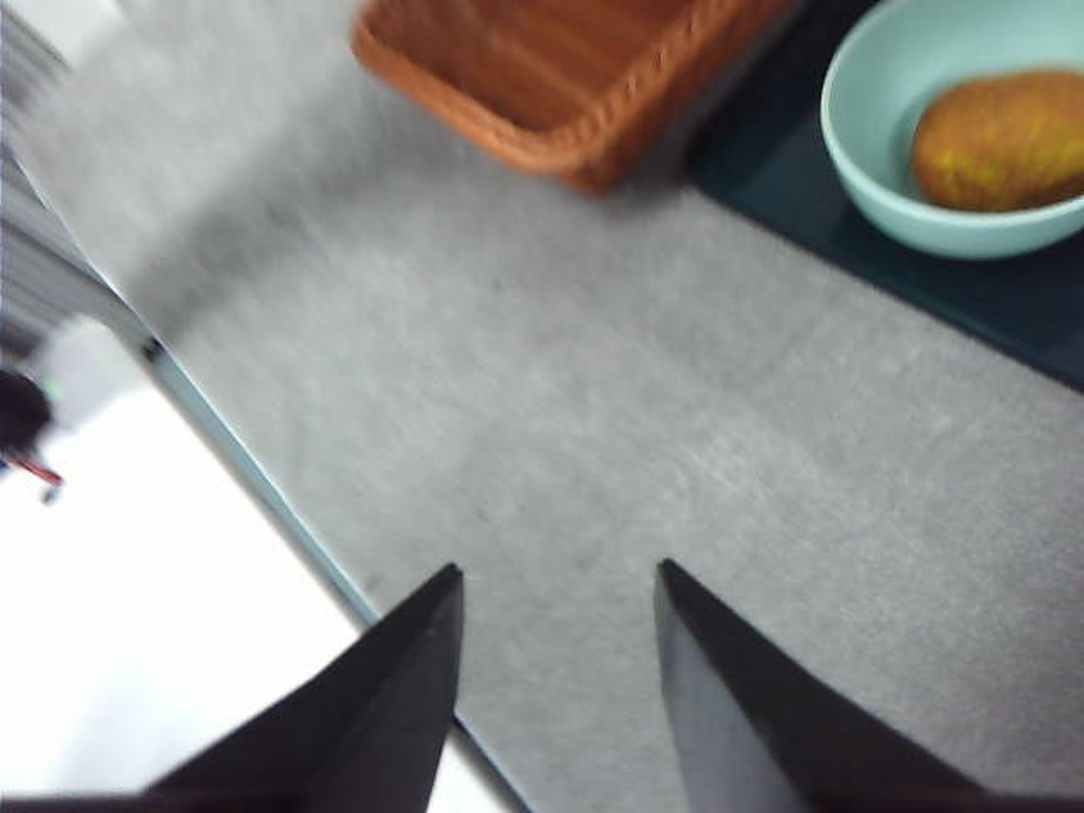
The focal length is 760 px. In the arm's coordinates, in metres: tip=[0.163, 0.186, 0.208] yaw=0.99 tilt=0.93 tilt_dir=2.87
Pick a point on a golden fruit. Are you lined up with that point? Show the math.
Golden fruit: pixel (1003, 139)
Spot straight below the gripper: (748, 718)
Offset right in the picture: about 0.121 m
Offset up in the picture: about 0.189 m
Picture right, in the arm's axes = (cos(yaw), sin(yaw)) = (cos(0.99), sin(0.99)) = (0.549, 0.836)
Picture up, in the arm's axes = (-sin(yaw), cos(yaw)) = (-0.836, 0.549)
Move = offset right * picture right + offset up * picture up = 0.121 * (0.549, 0.836) + 0.189 * (-0.836, 0.549) = (-0.092, 0.205) m
Target = tip + move = (0.163, 0.186) + (-0.092, 0.205) = (0.071, 0.391) m
Distance to move = sqrt((-0.092)^2 + 0.205^2) = 0.225 m
Lined up (within 0.02 m)? 0.225 >= 0.02, so no
